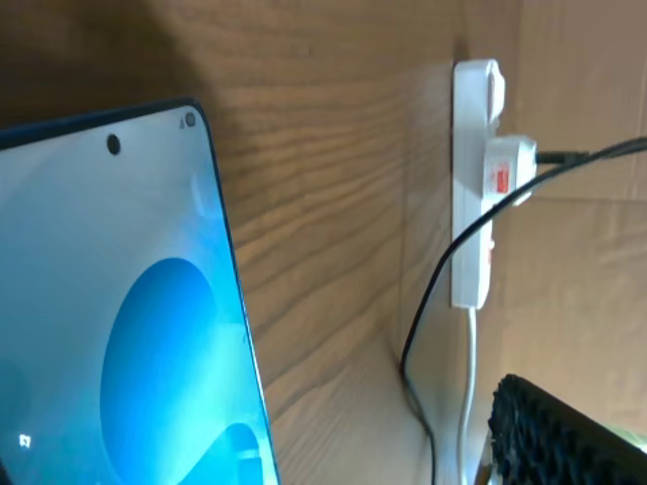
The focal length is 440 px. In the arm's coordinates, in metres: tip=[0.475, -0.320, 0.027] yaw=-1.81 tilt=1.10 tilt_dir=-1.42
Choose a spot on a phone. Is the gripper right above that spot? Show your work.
Phone: pixel (68, 357)
Going straight down, the gripper lands at: (201, 369)
Gap right in the image ≈ -0.035 m
Gap up in the image ≈ 0.015 m
Image right, in the arm's axes = (cos(yaw), sin(yaw)) = (cos(-1.81), sin(-1.81)) = (-0.237, -0.972)
Image up, in the arm's axes = (-sin(yaw), cos(yaw)) = (0.972, -0.237)
Move = gap right × image right + gap up × image up = -0.035 × (-0.237, -0.972) + 0.015 × (0.972, -0.237) = (0.023, 0.030) m
Goal = tip + move = (0.475, -0.320) + (0.023, 0.030) = (0.498, -0.290) m
Distance to move = √(0.023² + 0.030²) = 0.038 m
Lined up (within 0.02 m)? 0.038 ≥ 0.02, so no
